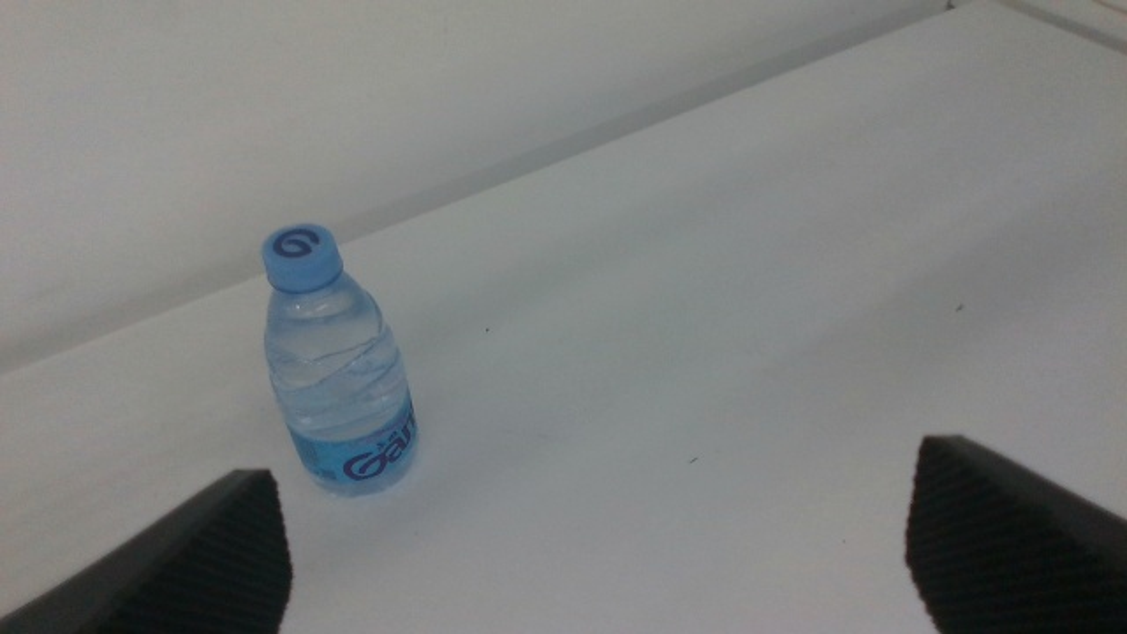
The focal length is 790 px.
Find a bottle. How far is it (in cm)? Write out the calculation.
Pixel: (338, 377)
Edges: (269, 375), (396, 343)
Size in the image = √((396 - 269)² + (375 - 343)²) = 131 px
Actual size ≈ 6.3 cm
Distance = focal length × actual size / size in the image = 790 × 6.3 / 131 = 38.0 cm
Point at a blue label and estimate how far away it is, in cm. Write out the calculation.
Pixel: (346, 460)
Edges: (303, 461), (416, 434)
Size in the image = √((416 - 303)² + (461 - 434)²) = 116 px
Actual size ≈ 6.2 cm
Distance = focal length × actual size / size in the image = 790 × 6.2 / 116 = 42.2 cm
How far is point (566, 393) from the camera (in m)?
0.511
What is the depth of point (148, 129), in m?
0.530
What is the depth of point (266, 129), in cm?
57.6
